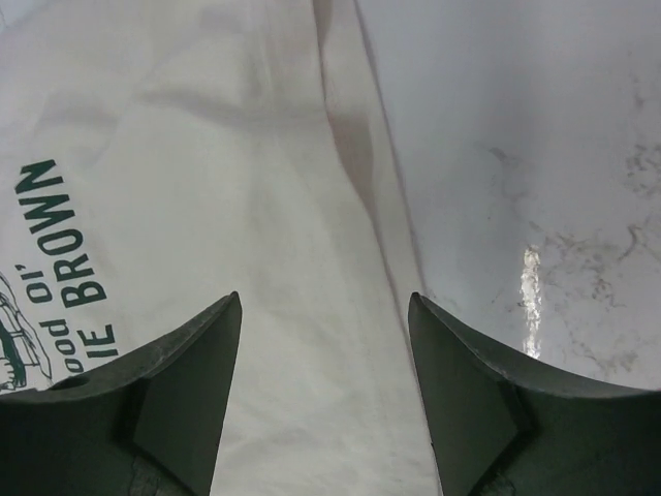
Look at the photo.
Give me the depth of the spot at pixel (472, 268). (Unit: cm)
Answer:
The spot at pixel (472, 268) sits about 17.6 cm away.
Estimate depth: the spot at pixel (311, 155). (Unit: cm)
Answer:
The spot at pixel (311, 155) sits about 19.2 cm away.
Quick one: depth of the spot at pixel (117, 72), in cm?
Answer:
It's about 22.2 cm away.
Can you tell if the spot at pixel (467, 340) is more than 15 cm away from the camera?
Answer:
no
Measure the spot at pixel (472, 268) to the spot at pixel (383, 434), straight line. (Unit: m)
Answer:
Just about 0.098 m.
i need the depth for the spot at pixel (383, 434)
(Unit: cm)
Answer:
I'd estimate 20.5 cm.
